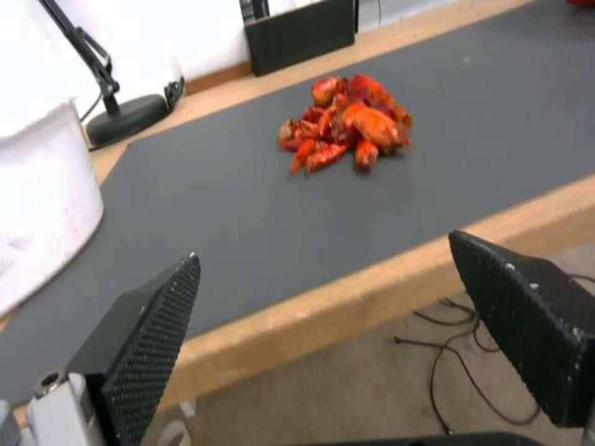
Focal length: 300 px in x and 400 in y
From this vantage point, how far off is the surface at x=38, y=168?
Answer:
~0.217 meters
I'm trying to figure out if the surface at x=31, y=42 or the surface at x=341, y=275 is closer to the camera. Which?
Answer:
the surface at x=341, y=275
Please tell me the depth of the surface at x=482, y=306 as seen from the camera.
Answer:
~0.099 meters
